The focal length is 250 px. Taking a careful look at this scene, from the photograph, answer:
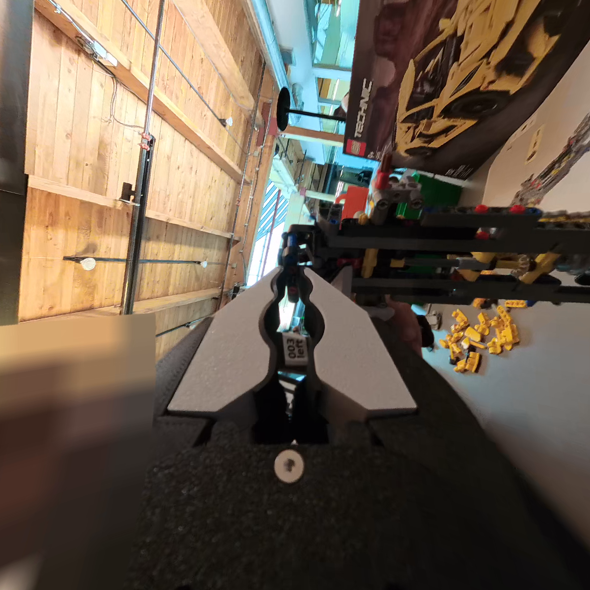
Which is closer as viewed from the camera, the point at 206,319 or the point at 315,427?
the point at 206,319

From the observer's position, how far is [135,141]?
2.841m

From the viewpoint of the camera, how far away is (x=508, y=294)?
161 mm

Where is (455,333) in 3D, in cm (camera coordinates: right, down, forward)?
(25.2, 6.1, 39.2)

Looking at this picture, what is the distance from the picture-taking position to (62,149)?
2.179m

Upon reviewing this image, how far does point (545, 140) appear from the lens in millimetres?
307

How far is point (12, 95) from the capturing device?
114.1cm

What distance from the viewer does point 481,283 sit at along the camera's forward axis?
157 mm

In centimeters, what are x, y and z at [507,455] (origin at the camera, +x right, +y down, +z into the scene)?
(21.1, 16.0, 24.9)

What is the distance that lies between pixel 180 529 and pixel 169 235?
14.085 ft

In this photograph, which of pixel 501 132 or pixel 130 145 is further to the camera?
pixel 130 145

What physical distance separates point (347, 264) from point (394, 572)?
5.40 inches

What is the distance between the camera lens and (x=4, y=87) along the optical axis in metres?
1.154

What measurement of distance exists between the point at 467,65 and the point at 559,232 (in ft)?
1.071

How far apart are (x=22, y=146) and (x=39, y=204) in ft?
4.551

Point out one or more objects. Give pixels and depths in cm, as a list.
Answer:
- chassis (447, 242): 14.0 cm
- blue pin (292, 241): 14.7 cm

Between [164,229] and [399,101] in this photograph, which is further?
[164,229]

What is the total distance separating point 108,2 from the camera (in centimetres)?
225.0
